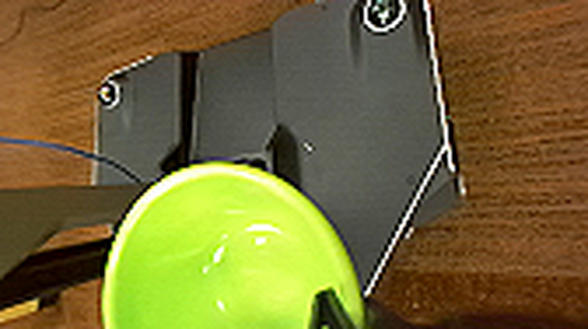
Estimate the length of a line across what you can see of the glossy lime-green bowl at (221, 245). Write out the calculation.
Physical size ≈ 10.0 cm
Opposite edges: (113, 245), (341, 245)
Apparent size = 341 − 113 = 228 px
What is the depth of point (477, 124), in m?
0.547
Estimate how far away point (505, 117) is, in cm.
54.3
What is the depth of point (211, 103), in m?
0.585
